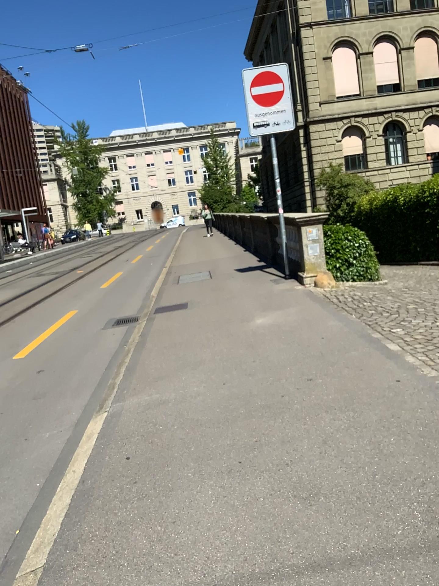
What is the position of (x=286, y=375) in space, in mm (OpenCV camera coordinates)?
(520, 668, 3895)

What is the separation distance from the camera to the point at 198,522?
227 centimetres

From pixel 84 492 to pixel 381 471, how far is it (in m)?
1.59

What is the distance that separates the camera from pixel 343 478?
7.95 feet

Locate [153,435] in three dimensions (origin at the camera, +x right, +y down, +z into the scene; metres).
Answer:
(-0.44, 0.95, 3.23)

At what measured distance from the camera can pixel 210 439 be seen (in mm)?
3057

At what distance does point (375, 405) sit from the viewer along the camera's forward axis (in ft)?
10.3

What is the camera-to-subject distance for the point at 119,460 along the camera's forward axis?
2.97 meters

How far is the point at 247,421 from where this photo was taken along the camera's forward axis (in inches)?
127

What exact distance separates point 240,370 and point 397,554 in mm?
2349

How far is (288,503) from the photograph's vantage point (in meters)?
2.29

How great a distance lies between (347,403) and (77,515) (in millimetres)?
1774

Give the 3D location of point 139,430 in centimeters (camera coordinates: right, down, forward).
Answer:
(-55, 94, 332)

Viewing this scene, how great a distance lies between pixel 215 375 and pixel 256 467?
150 centimetres

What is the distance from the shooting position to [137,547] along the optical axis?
7.11 feet

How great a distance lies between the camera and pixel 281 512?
2234 millimetres
